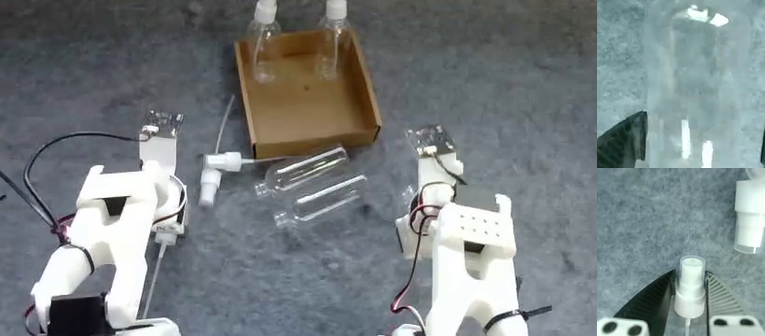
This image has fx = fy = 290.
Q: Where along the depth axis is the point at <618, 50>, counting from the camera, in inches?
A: 5.6
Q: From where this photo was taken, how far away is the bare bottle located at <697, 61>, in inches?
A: 5.3
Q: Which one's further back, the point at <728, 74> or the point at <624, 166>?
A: point at <728, 74>
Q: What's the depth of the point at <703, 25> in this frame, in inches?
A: 5.1
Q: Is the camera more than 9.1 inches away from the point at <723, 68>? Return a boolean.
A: false
